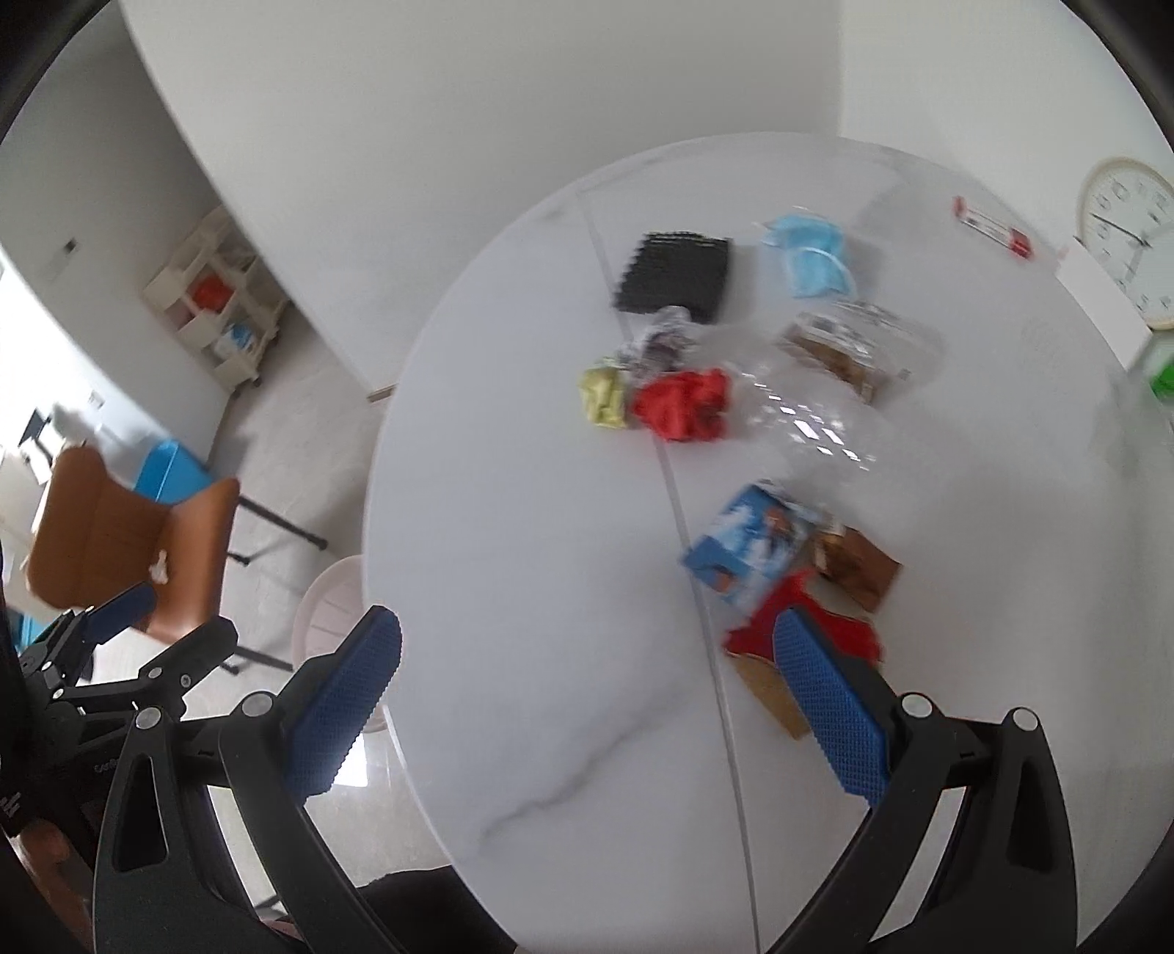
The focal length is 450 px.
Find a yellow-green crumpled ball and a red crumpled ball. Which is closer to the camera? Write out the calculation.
Yellow-green crumpled ball: pixel (604, 395), depth ≈ 33.9 cm
Red crumpled ball: pixel (681, 404), depth ≈ 30.1 cm
Comparison: 30.1 < 33.9
Closer to the camera: red crumpled ball
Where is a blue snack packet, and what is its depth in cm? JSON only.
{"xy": [749, 552], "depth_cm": 25.0}
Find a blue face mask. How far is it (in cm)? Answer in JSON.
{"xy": [808, 254], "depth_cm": 36.9}
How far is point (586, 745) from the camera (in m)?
0.243
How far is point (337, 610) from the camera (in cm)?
63.7
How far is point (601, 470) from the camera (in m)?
0.333
